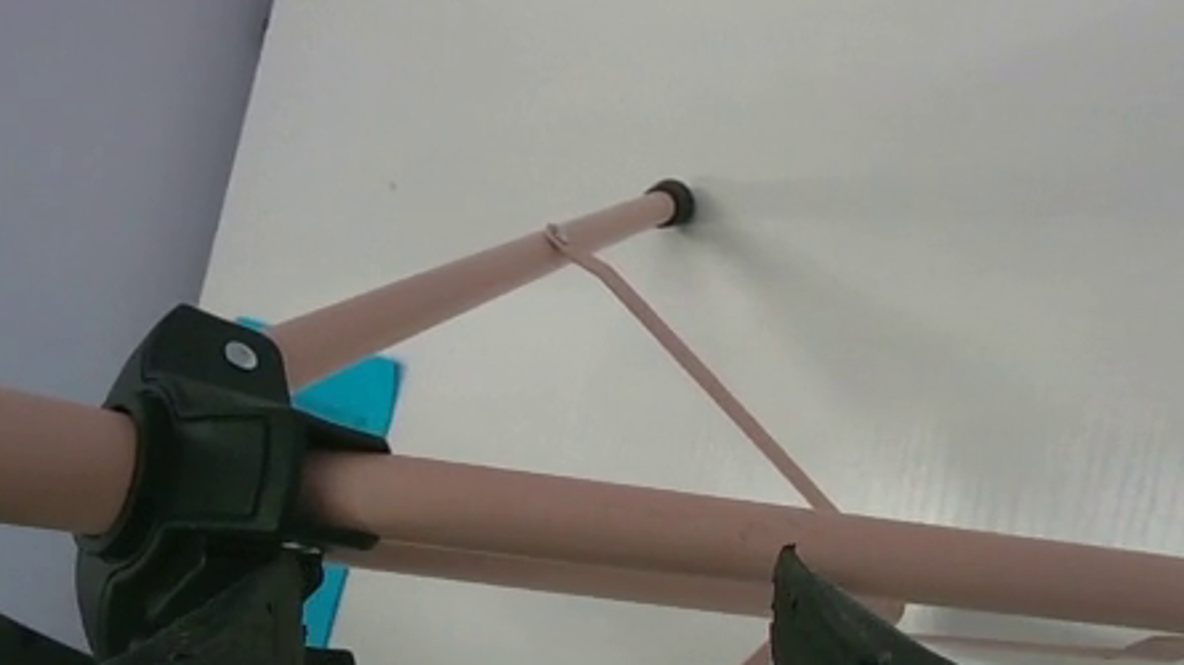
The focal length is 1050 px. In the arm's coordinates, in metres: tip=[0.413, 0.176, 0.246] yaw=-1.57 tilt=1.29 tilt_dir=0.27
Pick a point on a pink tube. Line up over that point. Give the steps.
Pink tube: at (786, 533)
Spot straight below the gripper: (660, 609)
Gap right in the picture ≈ 0.019 m
Gap up in the picture ≈ 0.010 m
Picture right, in the arm's axes = (cos(yaw), sin(yaw)) = (cos(-1.57), sin(-1.57)) = (0.001, -1.000)
Picture up, in the arm's axes = (-sin(yaw), cos(yaw)) = (1.000, 0.001)
Move = gap right * picture right + gap up * picture up = 0.019 * (0.001, -1.000) + 0.010 * (1.000, 0.001) = (0.010, -0.019) m
New position = tip + move = (0.413, 0.176) + (0.010, -0.019) = (0.423, 0.157) m
Distance to move = sqrt(0.010^2 + (-0.019)^2) = 0.021 m
Lined up before the move (within 0.02 m)? 0.021 >= 0.02, so no
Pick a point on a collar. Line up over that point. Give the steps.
Collar: at (214, 448)
Spot straight below the gripper: (660, 609)
Gap right in the picture ≈ -0.031 m
Gap up in the picture ≈ 0.020 m
Picture right, in the arm's axes = (cos(yaw), sin(yaw)) = (cos(-1.57), sin(-1.57)) = (0.001, -1.000)
Picture up, in the arm's axes = (-sin(yaw), cos(yaw)) = (1.000, 0.001)
Move = gap right * picture right + gap up * picture up = -0.031 * (0.001, -1.000) + 0.020 * (1.000, 0.001) = (0.020, 0.031) m
New position = tip + move = (0.413, 0.176) + (0.020, 0.031) = (0.433, 0.207) m
Distance to move = sqrt(0.020^2 + 0.031^2) = 0.037 m
Lined up before the move (within 0.02 m)? 0.037 >= 0.02, so no
